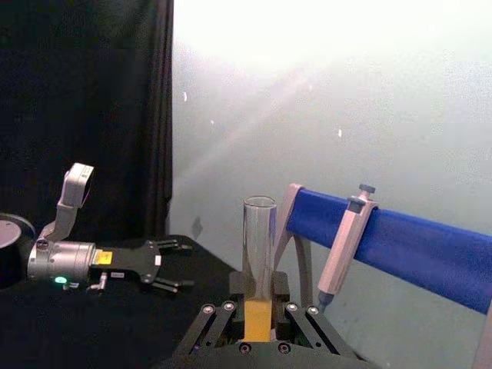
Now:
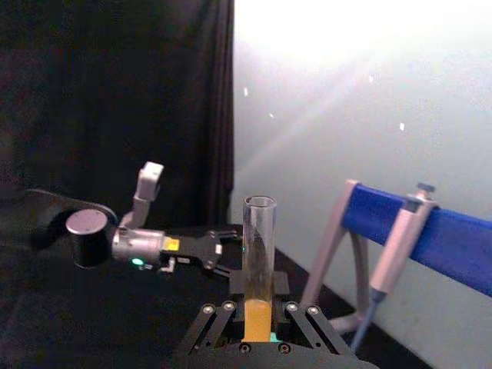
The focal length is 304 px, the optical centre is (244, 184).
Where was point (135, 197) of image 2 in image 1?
[59, 204]
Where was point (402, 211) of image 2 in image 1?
[347, 211]
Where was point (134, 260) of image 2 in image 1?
[56, 278]
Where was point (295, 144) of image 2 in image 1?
[237, 151]
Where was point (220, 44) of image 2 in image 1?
[158, 47]
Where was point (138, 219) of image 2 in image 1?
[62, 230]
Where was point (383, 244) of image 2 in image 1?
[329, 245]
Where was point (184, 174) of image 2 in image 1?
[117, 183]
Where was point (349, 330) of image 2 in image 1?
hidden
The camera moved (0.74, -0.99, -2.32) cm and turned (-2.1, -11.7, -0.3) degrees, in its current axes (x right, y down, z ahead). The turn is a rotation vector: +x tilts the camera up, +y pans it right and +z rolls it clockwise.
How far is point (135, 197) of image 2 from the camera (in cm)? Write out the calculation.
Same point in image 1: (59, 204)
Lens distortion: small
Without the rotation = (59, 204) rotated by (2.1, 11.7, 0.3) degrees = (136, 191)
Parallax in y = 191 - 197 = -6 px, too small to triangulate
Depth by eye ~ 42.9 cm
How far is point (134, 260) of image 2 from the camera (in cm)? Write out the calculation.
Same point in image 1: (56, 278)
Lens distortion: small
Without the rotation = (56, 278) rotated by (2.1, 11.7, 0.3) degrees = (134, 257)
Parallax in y = 257 - 260 = -3 px, too small to triangulate
Depth by eye ~ 48.6 cm
